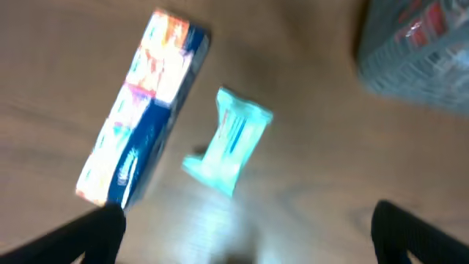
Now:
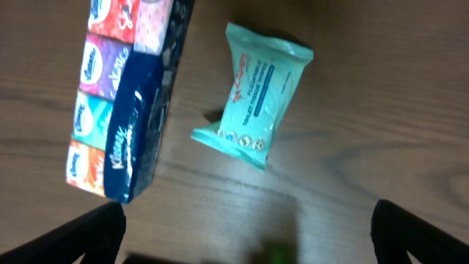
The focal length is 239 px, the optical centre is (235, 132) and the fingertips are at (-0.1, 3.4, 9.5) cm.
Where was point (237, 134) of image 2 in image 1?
[216, 165]
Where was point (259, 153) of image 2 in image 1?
[229, 182]
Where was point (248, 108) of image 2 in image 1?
[225, 147]
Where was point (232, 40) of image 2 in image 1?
[221, 100]
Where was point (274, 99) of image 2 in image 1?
[244, 143]
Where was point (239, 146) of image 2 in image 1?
[216, 174]
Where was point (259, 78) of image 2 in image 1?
[235, 127]
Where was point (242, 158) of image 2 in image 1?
[217, 185]
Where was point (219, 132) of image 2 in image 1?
[202, 162]
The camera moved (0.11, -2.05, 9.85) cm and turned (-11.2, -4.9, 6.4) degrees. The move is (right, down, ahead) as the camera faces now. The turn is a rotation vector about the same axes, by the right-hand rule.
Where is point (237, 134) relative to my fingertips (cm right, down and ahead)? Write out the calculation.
In image 1: (216, 165)
Lens distortion: small
Without the rotation = (216, 165) rotated by (11.2, 4.9, -6.4) degrees = (238, 119)
Parallax in y = 119 − 134 = -15 px
Pixels from centre = 119 − 132 = -13 px
Depth = (focal length × move down − pixels from centre × move ahead) / parallax = (239 × (-2.05) − (-13) × 9.85) / (-15) = (-489.95 − (-128.05)) / (-15) = -361.9 / (-15) = 24.1 cm
Right of the camera = (x − centre x) × depth / focal length = (237 − 235) × 24.1 / 239 = 0.2 cm
Down from the camera = (y − centre y) × depth / focal length = (134 − 132) × 24.1 / 239 = 0.2 cm
Offset = (right, down, depth) − fingertips = (0.2, 0.2, 24.1) − (-0.1, 3.4, 9.5) = (0.3, -3.2, 14.6) cm
Is that point where the fingertips would close? no
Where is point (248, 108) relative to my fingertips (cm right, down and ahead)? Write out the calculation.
In image 1: (225, 147)
Lens distortion: small
Without the rotation = (225, 147) rotated by (11.2, 4.9, -6.4) degrees = (245, 100)
Parallax in y = 100 − 108 = -8 px, too small to triangulate
Depth by eye ≈ 22.5 cm
Right of the camera = (x − centre x) × depth / focal length = (248 − 235) × 22.5 / 239 = 1.2 cm
Down from the camera = (y − centre y) × depth / focal length = (108 − 132) × 22.5 / 239 = -2.3 cm
Offset = (right, down, depth) − fingertips = (1.2, -2.3, 22.5) − (-0.1, 3.4, 9.5) = (1.3, -5.7, 13.0) cm
Is that point where the fingertips would close? no
